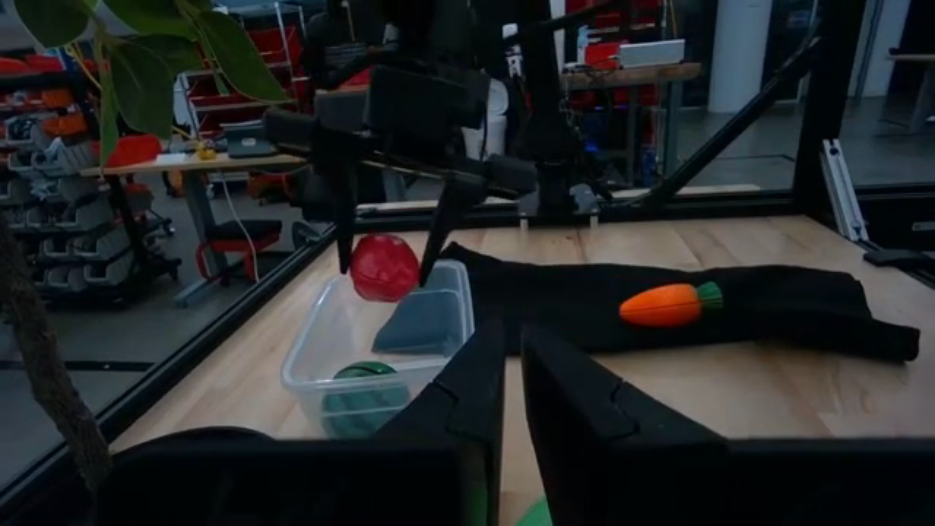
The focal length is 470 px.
gripper opening for the carrot at <666, 307> - 39 mm
lens-to-red toy apple at <384, 262> distance - 319 mm
the red toy apple at <384, 262> physical width - 46 mm
